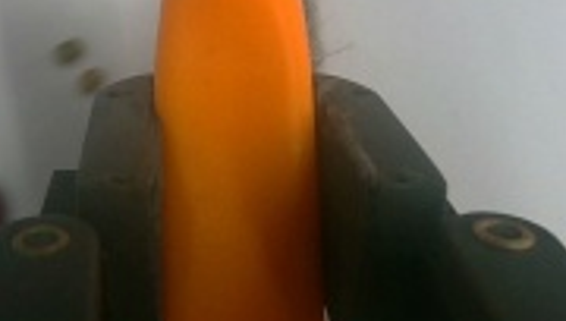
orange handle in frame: yes
